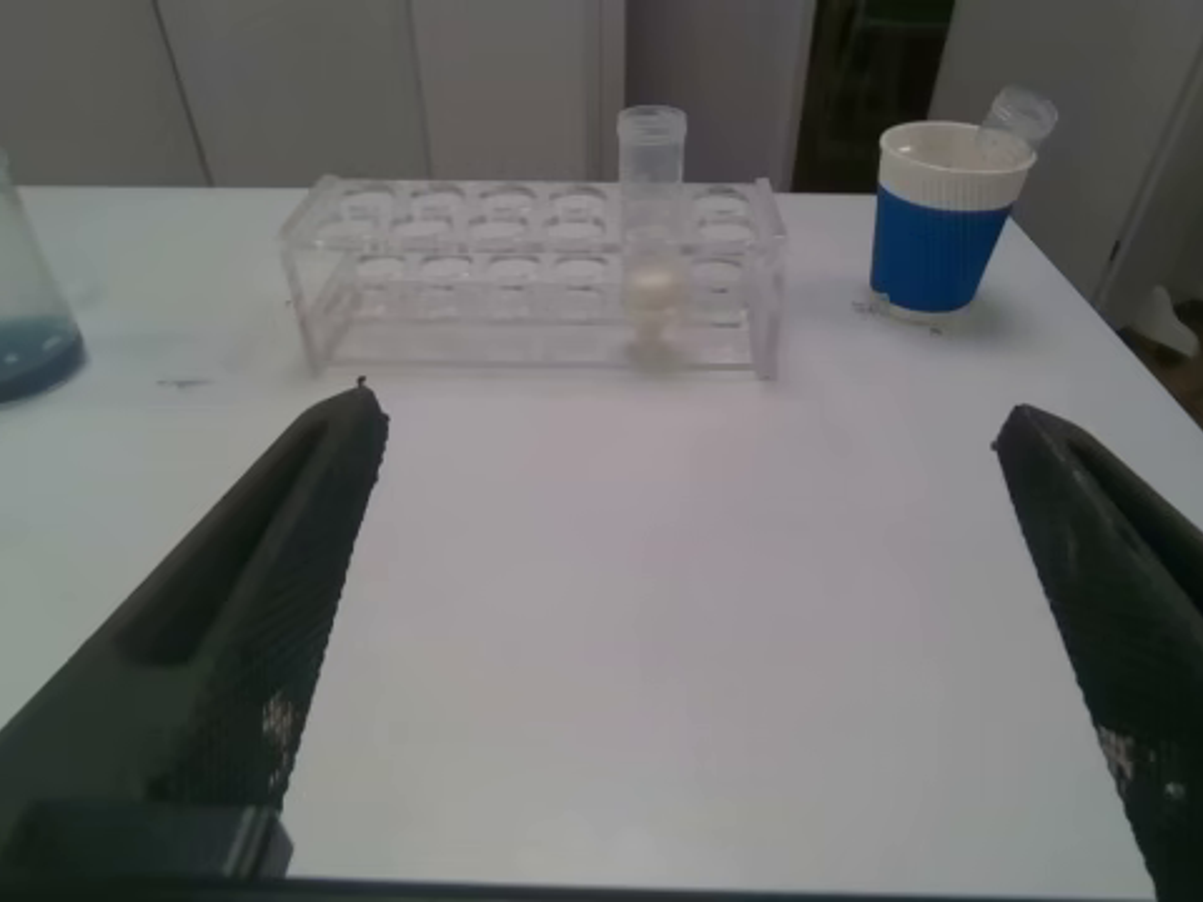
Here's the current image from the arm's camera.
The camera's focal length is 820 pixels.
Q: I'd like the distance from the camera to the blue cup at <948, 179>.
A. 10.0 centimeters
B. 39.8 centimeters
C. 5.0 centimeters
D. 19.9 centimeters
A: B.
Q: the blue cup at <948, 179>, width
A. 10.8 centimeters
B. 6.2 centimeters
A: B.
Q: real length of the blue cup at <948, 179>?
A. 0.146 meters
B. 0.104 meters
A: B.
